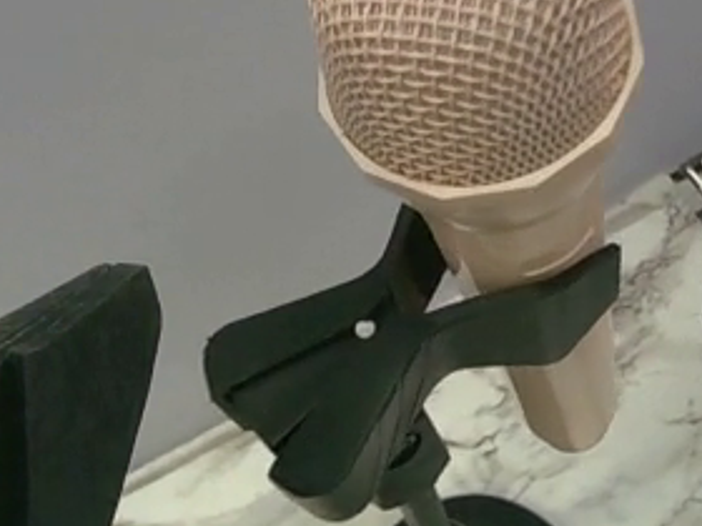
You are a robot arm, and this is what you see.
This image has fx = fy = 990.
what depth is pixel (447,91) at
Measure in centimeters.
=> 12.5 cm
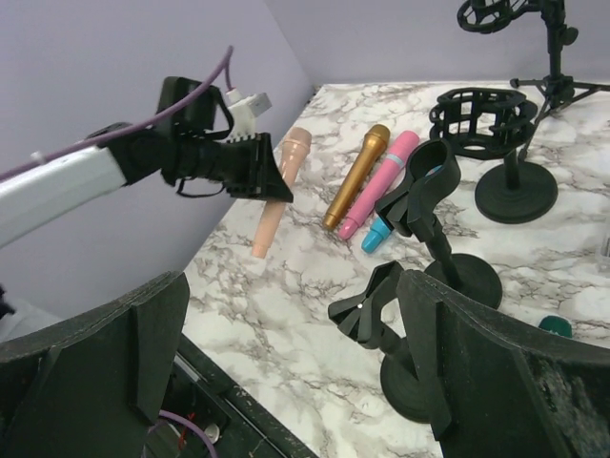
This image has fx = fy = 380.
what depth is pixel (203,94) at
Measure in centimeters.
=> 47.4 cm
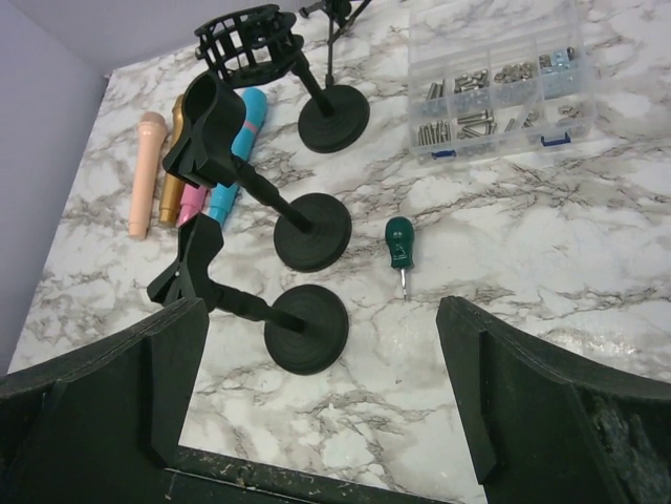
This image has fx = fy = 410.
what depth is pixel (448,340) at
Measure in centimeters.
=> 13.8 cm
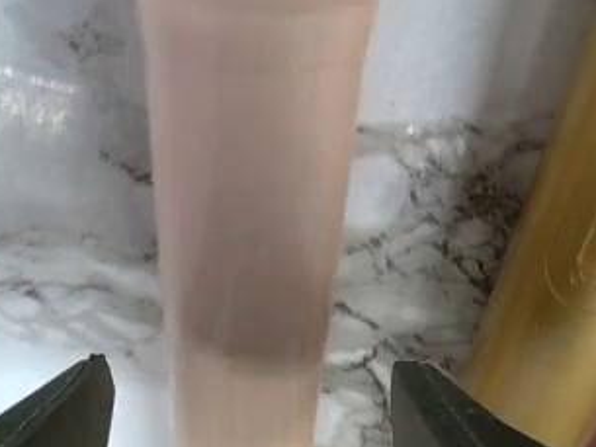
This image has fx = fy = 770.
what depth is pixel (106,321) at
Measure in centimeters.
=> 17.7 cm
